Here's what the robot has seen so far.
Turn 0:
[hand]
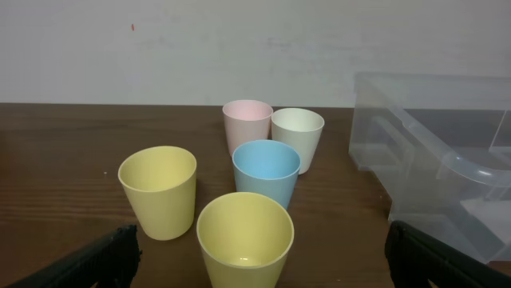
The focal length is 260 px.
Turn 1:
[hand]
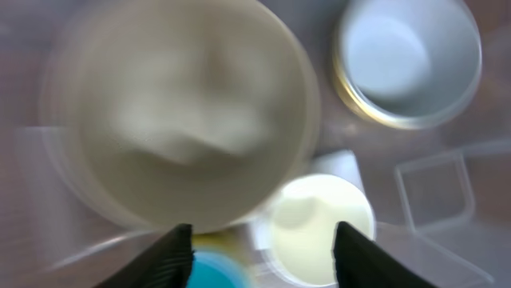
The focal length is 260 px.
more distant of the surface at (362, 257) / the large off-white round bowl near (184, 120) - the large off-white round bowl near (184, 120)
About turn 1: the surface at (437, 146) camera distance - 28 cm
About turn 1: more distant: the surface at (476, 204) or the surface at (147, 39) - the surface at (476, 204)
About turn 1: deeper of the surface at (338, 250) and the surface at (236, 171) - the surface at (236, 171)
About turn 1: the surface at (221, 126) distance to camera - 25 cm
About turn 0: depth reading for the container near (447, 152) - 22 cm
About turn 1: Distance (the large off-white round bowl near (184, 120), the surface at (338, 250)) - 20 cm
